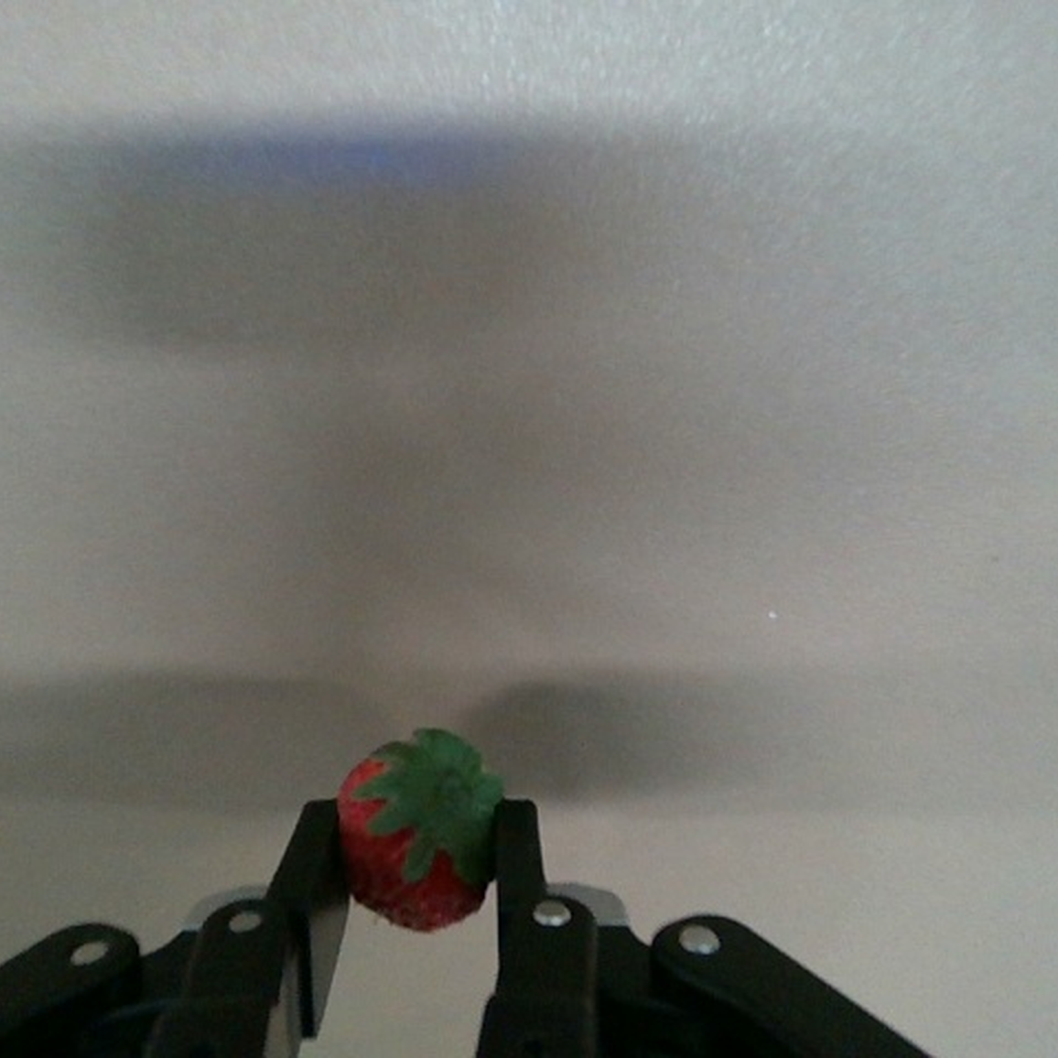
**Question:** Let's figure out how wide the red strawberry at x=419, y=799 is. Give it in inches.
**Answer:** 1.0 in

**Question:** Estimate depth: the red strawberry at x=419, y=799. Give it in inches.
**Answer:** 5.6 in

